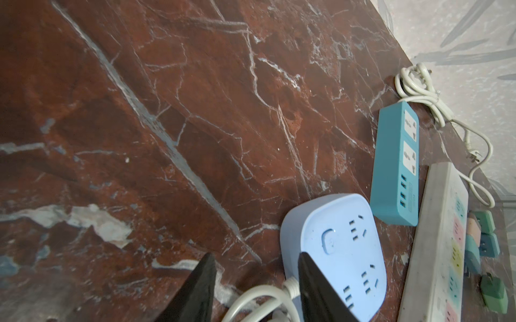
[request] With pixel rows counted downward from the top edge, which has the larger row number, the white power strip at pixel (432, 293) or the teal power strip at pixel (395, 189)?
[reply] the white power strip
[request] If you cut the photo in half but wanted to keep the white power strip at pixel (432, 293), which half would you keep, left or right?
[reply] right
